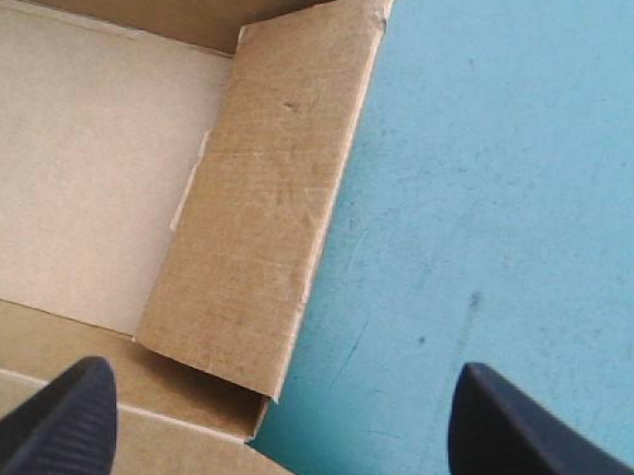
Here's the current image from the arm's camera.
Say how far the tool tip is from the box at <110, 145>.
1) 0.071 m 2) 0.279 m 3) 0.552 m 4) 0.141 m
2)
